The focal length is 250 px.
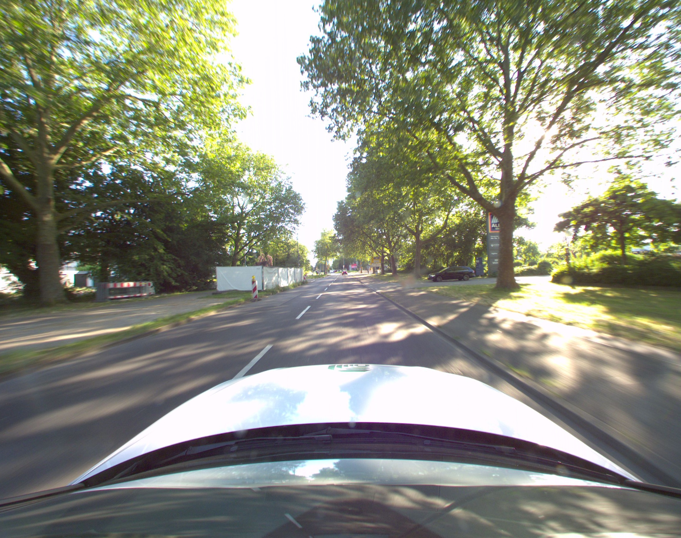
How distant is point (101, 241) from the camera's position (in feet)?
55.8

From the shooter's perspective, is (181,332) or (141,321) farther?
(141,321)

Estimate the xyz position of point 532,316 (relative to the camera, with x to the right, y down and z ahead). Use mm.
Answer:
(5387, 1402, 7325)

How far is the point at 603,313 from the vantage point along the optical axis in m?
7.23

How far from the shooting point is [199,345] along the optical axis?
6197mm

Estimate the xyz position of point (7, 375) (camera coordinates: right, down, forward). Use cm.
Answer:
(-573, 181, 432)

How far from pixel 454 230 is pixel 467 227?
15.5 ft

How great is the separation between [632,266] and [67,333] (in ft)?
86.6

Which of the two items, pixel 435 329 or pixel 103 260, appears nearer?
pixel 435 329

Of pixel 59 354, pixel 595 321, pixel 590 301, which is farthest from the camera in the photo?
pixel 590 301

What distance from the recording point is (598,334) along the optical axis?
5.41 m

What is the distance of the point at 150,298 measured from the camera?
1916 centimetres

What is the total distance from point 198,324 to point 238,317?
156 centimetres

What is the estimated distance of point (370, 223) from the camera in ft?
116

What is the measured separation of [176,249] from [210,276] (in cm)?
370

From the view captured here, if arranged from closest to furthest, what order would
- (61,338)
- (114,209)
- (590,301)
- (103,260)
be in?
(61,338), (590,301), (114,209), (103,260)

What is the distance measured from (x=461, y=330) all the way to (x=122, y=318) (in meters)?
12.7

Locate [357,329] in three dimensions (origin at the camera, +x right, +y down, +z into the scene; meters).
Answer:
(0.35, 1.73, 7.16)

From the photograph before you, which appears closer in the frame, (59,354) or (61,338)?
(59,354)

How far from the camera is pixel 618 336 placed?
510 centimetres

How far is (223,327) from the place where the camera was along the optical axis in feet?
27.5

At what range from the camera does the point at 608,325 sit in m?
5.83

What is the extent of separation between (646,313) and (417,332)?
6550mm
